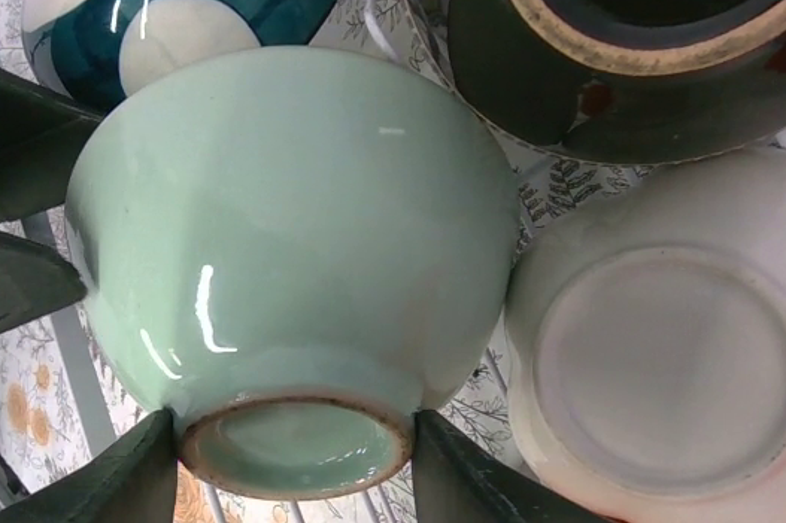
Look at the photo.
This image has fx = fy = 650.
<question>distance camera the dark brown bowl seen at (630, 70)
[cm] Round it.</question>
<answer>About 10 cm.</answer>
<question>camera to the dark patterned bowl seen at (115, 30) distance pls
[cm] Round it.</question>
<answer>About 17 cm.</answer>
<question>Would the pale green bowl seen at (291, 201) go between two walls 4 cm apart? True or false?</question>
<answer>False.</answer>
